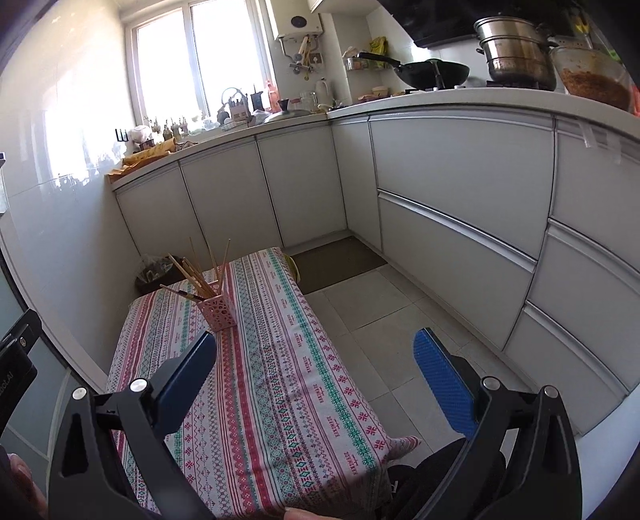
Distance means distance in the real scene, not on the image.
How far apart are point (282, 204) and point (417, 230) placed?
730 millimetres

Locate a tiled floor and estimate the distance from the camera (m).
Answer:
(384, 319), 0.915 m

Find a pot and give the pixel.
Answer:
(515, 54)

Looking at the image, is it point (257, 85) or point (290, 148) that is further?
point (257, 85)

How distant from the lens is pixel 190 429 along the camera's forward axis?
1.105ft

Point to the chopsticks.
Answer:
(200, 277)

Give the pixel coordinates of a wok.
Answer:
(433, 74)

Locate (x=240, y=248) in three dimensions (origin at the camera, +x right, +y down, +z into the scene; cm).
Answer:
(-41.3, -9.0, 130.8)

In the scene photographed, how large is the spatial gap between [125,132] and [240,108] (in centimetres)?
81.7

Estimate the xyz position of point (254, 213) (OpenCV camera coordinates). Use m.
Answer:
(-0.322, -0.272, 1.248)

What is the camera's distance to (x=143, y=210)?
1018mm

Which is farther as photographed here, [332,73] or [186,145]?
[332,73]

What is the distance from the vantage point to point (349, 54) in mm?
1100

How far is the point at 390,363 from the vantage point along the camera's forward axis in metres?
0.744

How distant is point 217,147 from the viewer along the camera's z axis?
1030 mm

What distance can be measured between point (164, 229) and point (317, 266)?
0.850 meters

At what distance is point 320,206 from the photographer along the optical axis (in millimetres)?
1361

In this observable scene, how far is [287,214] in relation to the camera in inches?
51.77

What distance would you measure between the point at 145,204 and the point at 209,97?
1000mm

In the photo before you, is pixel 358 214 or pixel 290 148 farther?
pixel 358 214

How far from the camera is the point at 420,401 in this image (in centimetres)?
60.0
